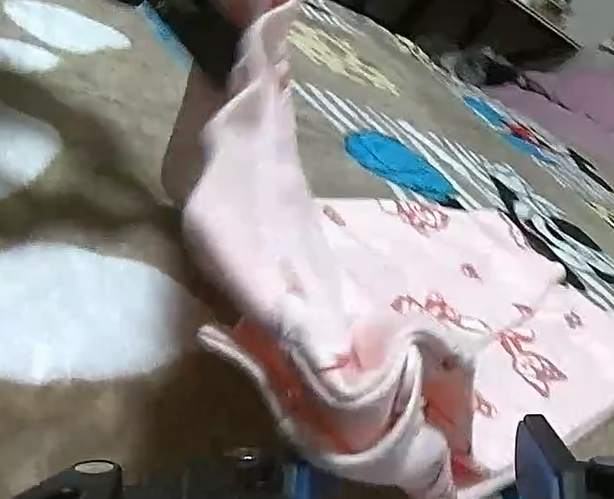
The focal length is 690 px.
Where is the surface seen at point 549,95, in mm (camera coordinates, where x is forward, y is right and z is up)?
(1688, 622, 409)

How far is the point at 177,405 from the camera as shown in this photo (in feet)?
0.623

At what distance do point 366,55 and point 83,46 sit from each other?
19.41 inches

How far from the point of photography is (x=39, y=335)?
0.617 feet

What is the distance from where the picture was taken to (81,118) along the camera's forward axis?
11.18 inches

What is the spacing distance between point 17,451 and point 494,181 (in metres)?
0.523

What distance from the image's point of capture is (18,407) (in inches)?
6.56

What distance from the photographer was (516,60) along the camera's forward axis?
6.828ft

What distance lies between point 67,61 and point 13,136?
88 millimetres

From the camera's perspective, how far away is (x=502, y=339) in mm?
305

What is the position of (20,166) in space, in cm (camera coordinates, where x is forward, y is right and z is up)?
(23.8, -10.7, 3.0)

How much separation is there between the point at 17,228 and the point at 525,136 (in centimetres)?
86.8

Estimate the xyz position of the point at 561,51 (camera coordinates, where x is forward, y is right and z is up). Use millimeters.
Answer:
(1986, 780, 630)

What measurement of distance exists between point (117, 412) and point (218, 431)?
1.15 inches

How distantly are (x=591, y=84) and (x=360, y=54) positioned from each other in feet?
3.854

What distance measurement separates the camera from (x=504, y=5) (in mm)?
2081

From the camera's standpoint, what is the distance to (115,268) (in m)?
0.221

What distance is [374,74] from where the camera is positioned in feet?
2.357
